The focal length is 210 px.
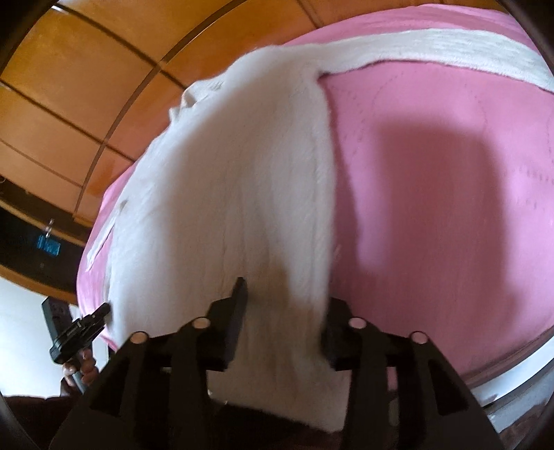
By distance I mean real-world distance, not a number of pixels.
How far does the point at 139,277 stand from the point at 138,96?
50.1cm

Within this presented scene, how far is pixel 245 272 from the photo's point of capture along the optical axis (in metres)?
0.128

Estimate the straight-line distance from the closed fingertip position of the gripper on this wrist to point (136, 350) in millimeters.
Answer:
92

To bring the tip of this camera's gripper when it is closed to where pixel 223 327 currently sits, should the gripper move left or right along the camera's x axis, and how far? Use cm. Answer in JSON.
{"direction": "left", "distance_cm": 2.1}

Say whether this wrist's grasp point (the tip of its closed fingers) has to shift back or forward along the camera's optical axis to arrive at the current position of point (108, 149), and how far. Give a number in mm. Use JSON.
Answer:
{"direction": "forward", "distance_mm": 384}

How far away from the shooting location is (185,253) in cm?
16.1

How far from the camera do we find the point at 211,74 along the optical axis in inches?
15.43

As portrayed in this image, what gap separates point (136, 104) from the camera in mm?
411

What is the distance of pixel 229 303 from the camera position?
0.091 metres

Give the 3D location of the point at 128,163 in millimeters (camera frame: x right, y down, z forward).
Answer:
(-526, -229, 598)

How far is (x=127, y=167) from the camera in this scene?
0.610 m

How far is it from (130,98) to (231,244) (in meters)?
0.566

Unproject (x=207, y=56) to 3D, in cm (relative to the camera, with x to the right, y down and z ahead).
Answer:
(-15.7, -38.9, 34.8)

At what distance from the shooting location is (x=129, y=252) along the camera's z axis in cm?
21.8

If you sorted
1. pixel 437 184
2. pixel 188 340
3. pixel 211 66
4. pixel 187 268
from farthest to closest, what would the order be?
1. pixel 211 66
2. pixel 187 268
3. pixel 437 184
4. pixel 188 340

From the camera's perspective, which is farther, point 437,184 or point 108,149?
point 108,149

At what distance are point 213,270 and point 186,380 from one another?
99 millimetres

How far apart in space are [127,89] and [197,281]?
1.843 ft

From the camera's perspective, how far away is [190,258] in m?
0.156

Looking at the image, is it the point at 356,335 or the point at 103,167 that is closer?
the point at 356,335

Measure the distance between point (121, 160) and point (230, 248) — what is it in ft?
2.352

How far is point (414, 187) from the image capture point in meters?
0.103

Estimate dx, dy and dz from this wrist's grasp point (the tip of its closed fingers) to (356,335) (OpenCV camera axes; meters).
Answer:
(0.027, 0.002, -0.063)

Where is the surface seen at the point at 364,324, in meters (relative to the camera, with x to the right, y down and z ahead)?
(0.033, 0.036, 0.069)

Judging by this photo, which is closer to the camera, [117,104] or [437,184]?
[437,184]

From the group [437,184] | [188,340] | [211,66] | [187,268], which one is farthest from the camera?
[211,66]

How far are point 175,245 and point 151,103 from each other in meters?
0.500
